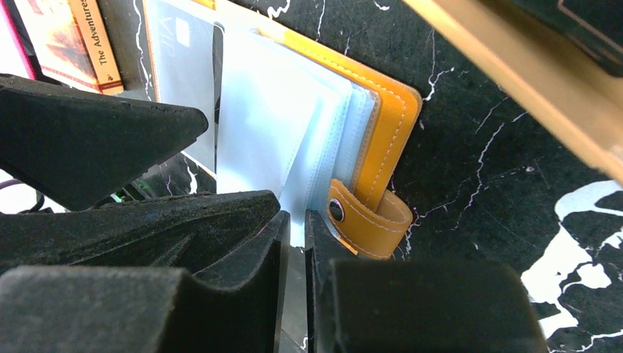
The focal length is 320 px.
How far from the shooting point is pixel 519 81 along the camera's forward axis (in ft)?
0.146

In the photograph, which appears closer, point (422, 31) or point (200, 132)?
point (422, 31)

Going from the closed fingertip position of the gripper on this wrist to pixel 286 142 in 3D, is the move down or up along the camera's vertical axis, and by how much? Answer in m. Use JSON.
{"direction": "up", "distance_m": 0.033}

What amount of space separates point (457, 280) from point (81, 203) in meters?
0.167

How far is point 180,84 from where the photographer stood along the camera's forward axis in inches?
6.81

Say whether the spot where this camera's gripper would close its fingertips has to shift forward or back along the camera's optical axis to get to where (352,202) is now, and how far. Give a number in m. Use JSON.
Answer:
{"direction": "back", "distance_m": 0.031}

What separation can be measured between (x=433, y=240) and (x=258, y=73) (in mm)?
94

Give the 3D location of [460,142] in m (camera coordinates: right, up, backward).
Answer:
(0.046, 0.012, -0.098)

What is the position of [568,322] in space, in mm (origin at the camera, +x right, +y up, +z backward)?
(82, -45, -100)

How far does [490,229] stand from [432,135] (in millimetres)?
36

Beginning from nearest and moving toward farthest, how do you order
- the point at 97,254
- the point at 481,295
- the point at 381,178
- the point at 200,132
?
the point at 481,295 < the point at 97,254 < the point at 381,178 < the point at 200,132

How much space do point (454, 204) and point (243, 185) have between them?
3.89 inches

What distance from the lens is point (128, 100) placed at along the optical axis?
0.142 m

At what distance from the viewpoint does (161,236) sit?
9.0 cm

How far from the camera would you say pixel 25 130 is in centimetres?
11.8

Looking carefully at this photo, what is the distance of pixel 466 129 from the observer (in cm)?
9.6

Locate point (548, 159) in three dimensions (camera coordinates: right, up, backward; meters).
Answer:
(0.064, 0.005, -0.085)

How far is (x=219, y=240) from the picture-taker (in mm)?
112

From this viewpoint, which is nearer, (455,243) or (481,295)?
(481,295)

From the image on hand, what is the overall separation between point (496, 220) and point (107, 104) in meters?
0.154

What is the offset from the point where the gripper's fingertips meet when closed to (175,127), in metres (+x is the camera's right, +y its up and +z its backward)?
(-0.058, 0.043, -0.004)

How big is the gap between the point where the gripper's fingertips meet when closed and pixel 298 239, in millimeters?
13

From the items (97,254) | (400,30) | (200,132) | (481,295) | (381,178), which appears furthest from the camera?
(200,132)

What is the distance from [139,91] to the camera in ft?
0.757

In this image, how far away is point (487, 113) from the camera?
0.090m

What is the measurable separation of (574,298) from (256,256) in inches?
3.83

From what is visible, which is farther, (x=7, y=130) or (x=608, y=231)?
(x=7, y=130)
